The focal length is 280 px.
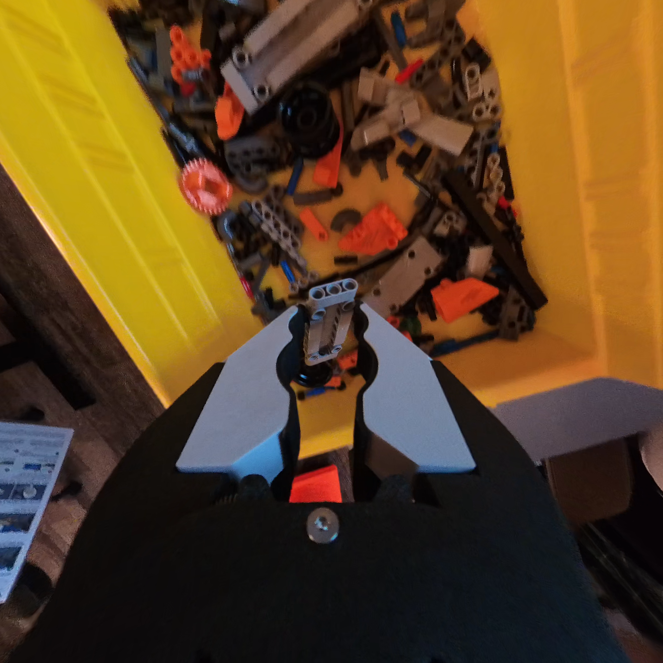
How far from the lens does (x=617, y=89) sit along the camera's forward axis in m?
0.10

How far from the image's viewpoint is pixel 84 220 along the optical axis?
0.346 ft

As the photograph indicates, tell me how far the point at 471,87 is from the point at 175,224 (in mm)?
177

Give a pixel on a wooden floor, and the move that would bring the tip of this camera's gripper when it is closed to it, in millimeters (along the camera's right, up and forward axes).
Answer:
(54, 305), offset (-976, 79, 827)

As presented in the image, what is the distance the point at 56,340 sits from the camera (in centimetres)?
102.5

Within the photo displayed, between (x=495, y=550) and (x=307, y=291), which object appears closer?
(x=495, y=550)

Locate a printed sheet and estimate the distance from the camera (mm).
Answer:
(25, 495), 736 mm

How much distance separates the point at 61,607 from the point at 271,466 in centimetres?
4.0

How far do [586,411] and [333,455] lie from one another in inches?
41.42

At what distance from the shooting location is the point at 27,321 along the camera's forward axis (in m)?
0.98

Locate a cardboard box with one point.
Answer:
[588, 477]

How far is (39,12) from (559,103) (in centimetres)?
22.2

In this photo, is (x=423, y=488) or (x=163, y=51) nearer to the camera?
(x=423, y=488)

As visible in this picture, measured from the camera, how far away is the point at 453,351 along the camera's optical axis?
0.20 meters

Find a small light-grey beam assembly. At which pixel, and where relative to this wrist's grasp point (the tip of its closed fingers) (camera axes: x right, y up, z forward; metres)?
[329, 319], offset (0.000, -0.008, -0.006)

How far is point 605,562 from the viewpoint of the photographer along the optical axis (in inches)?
19.37

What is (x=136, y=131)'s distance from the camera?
0.14 meters

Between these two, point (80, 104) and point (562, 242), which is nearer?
point (80, 104)

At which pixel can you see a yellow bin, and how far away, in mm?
(107, 161), 123 mm

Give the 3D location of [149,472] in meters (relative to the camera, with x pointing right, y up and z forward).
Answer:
(-0.041, -0.032, 0.062)

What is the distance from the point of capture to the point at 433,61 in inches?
5.86

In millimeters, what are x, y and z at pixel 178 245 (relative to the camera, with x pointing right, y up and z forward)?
(-81, 46, 148)

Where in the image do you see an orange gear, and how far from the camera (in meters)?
[205, 187], 0.170 meters
